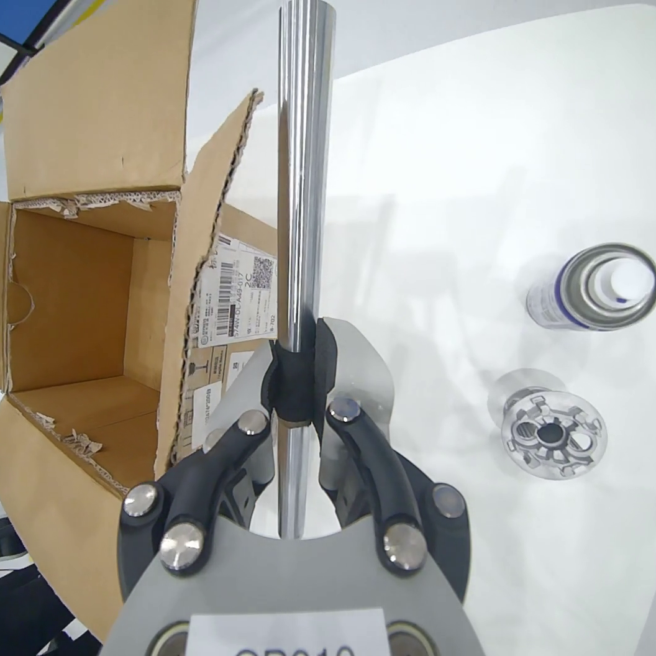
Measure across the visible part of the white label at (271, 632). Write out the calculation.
Actual span ≈ 3.5 cm
Edges: (189, 632), (386, 632)
Span in the image = 386 - 189 = 197 px
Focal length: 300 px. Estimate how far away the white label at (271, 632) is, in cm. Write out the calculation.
Distance from the camera = focal length · actual span / span in the image = 300 · 3.5 / 197 = 5.3 cm
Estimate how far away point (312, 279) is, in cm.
10.9
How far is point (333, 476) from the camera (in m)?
0.09
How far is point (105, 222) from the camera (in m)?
0.36
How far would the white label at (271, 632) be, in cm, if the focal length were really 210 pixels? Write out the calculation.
Distance from the camera = focal length · actual span / span in the image = 210 · 3.5 / 197 = 3.7 cm
